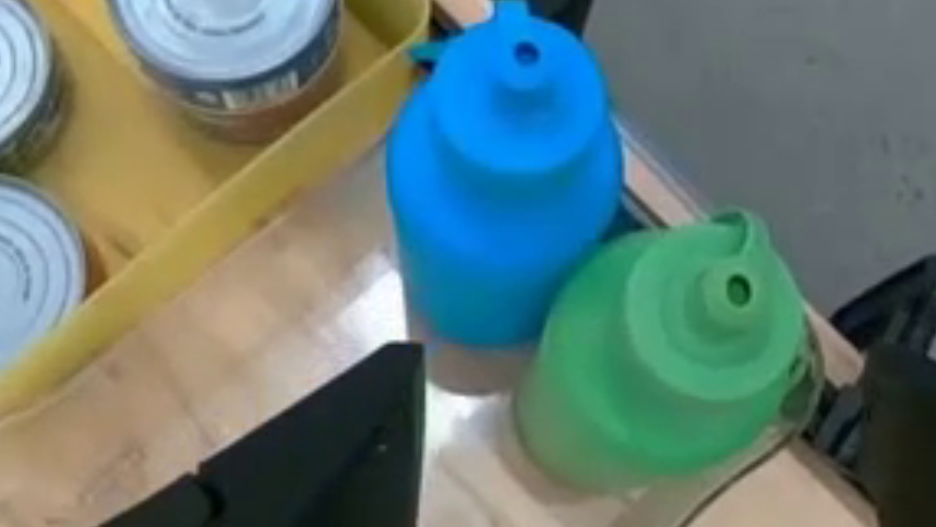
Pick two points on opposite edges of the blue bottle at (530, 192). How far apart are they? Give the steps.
Physical size: about 7.1 cm
Endpoints: (389, 145), (612, 220)
Size in pixels = sqrt((612 - 389)^2 + (220 - 145)^2) = 235 px
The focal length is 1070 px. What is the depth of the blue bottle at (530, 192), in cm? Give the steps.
Depth = focal length * physical size / size in pixels = 1070 * 7.1 / 235 = 32.3 cm
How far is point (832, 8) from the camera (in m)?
1.49
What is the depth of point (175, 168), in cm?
45.4
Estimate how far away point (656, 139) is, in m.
1.41
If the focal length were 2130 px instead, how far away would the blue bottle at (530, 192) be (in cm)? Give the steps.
Depth = focal length * physical size / size in pixels = 2130 * 7.1 / 235 = 64.4 cm
